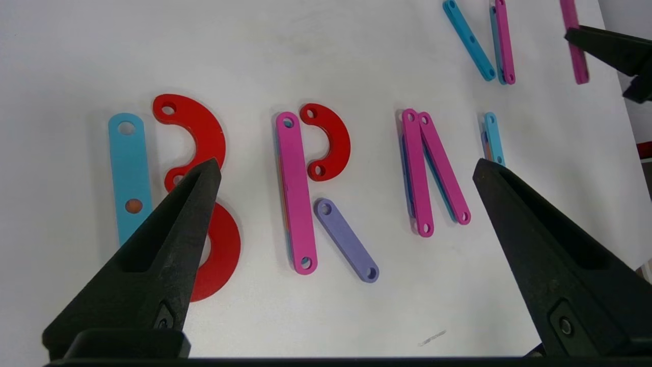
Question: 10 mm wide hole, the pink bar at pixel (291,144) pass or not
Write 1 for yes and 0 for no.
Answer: 0

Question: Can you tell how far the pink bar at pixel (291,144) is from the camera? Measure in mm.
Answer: 267 mm

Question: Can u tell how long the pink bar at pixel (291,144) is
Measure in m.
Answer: 0.131 m

